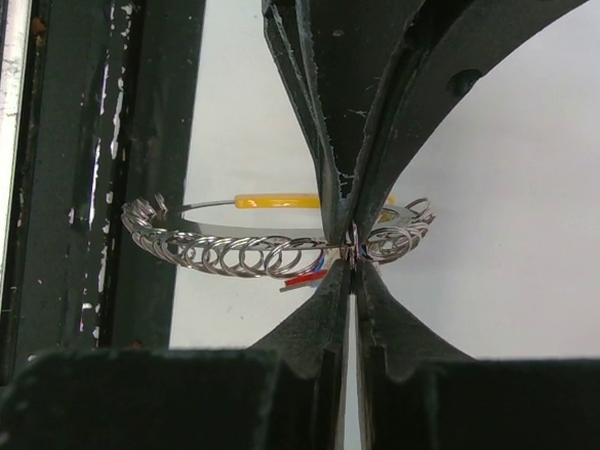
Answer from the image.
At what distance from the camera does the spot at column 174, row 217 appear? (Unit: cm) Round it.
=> 29
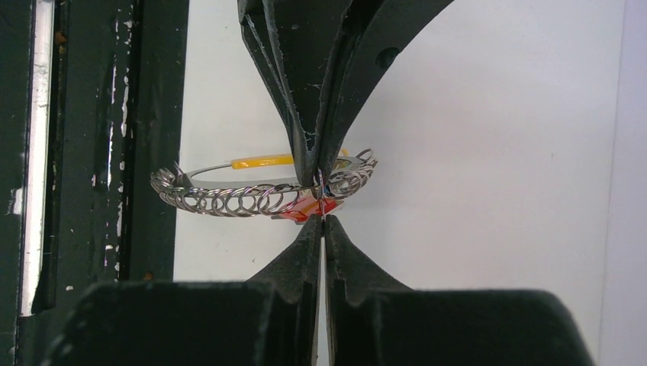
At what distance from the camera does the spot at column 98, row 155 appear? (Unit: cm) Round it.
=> 25
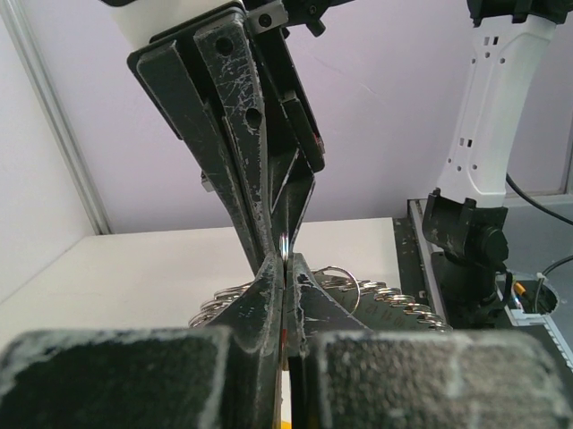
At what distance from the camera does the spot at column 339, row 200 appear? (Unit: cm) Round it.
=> 82
